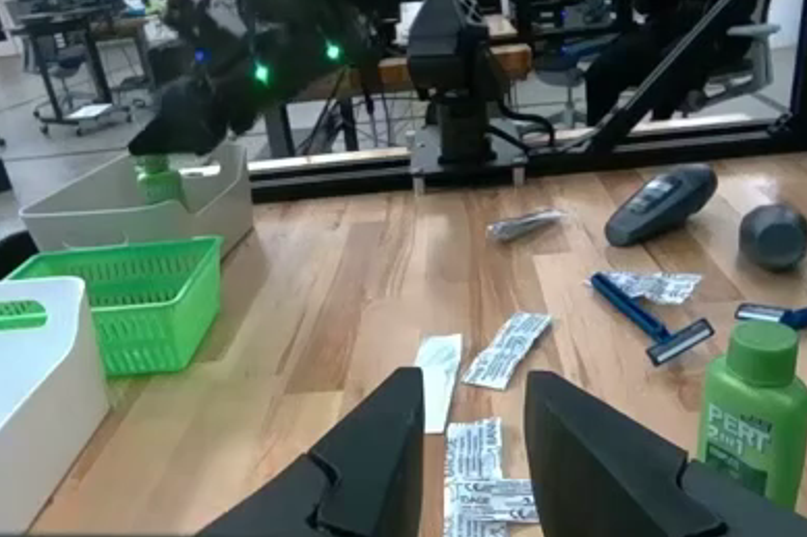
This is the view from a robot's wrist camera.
Q: In the wrist image, what vertical offset does the small green bottle seen at (754,430) have from the end effector's pointing axis?
A: Down: 7.4 cm.
Q: Guess how far the small green bottle seen at (754,430) is from the lens.
A: 24.3 cm.
Q: Which way is the small green bottle seen at (754,430) from the gripper, left or right?
A: Right.
